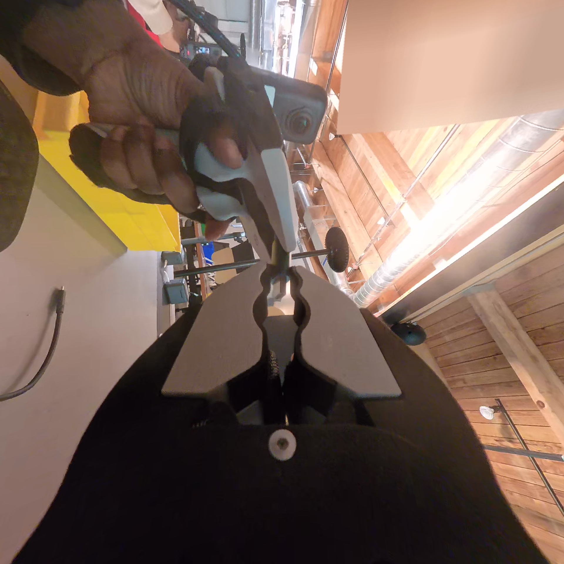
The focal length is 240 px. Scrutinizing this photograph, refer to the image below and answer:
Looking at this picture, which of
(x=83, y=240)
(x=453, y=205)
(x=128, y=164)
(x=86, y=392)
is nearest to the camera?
(x=128, y=164)

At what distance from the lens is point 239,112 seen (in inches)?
5.26

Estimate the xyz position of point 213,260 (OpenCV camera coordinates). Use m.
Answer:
(-0.684, -0.220, 2.378)

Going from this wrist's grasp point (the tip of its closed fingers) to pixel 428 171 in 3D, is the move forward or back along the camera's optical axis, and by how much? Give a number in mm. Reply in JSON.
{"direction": "forward", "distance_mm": 2694}

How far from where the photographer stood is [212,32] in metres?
0.146

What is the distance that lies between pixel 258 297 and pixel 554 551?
4.150 metres

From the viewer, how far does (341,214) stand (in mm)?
4308

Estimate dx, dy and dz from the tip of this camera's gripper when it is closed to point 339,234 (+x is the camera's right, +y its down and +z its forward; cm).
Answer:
(48.9, -39.3, 185.8)

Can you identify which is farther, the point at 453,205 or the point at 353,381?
the point at 453,205

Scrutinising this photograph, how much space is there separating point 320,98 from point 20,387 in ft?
1.207

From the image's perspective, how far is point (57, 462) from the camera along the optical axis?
24.3 centimetres

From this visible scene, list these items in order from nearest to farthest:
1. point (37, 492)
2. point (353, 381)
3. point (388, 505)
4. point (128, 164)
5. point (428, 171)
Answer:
point (388, 505), point (353, 381), point (128, 164), point (37, 492), point (428, 171)

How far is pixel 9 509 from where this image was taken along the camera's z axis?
19.1cm

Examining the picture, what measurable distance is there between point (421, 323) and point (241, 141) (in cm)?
383.5

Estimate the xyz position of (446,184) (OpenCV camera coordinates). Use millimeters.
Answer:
(1850, -1095, 2654)

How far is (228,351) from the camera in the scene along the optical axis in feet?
0.249

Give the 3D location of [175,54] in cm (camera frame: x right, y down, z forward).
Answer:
(-35.2, -75.4, 78.4)

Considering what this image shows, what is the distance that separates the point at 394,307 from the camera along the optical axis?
2.574 meters

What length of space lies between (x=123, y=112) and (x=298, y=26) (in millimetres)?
5203

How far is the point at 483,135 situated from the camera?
87.07 inches

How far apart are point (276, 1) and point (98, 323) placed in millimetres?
6999

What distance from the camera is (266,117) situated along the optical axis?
13.1cm

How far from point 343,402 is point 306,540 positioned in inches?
1.17

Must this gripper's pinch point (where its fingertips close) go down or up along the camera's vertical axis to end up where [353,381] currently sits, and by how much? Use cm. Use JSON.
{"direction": "down", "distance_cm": 3.6}

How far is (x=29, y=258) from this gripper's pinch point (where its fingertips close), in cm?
28.5

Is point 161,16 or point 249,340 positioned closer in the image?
point 249,340

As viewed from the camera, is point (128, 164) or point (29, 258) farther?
point (29, 258)
